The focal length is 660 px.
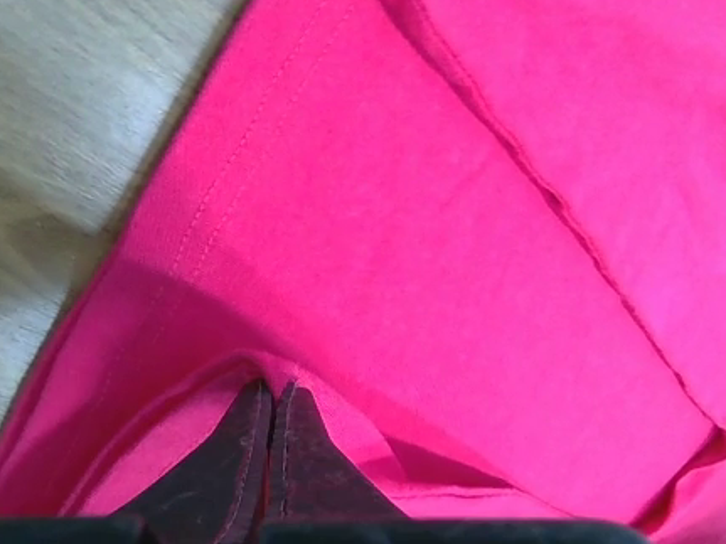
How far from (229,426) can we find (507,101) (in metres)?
0.129

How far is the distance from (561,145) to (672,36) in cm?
4.9

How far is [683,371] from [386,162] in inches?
10.01

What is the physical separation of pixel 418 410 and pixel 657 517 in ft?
0.925

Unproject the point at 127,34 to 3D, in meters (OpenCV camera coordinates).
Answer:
(-0.047, -0.047, 0.131)

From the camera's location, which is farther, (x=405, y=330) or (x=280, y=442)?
(x=405, y=330)

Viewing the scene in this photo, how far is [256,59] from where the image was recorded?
146 mm

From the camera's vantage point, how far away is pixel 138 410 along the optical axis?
163 millimetres

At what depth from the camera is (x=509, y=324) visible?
0.250m

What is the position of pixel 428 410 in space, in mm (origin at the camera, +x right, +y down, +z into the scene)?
(24, 51, 244)

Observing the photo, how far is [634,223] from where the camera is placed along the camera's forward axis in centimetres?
26.7

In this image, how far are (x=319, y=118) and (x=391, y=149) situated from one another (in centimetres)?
2.6

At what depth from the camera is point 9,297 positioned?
0.448 ft

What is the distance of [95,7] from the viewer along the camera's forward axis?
12.5 cm

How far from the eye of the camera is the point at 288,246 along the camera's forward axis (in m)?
0.173

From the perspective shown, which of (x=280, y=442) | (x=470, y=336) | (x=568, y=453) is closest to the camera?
(x=280, y=442)

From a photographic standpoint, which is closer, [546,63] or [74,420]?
[74,420]

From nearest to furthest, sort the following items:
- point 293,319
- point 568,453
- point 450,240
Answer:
point 293,319 → point 450,240 → point 568,453

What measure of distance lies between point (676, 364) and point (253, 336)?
0.258 m

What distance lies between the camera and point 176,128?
14.5 centimetres

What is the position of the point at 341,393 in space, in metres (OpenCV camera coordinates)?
(-0.007, 0.039, 0.209)

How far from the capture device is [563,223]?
0.243 meters
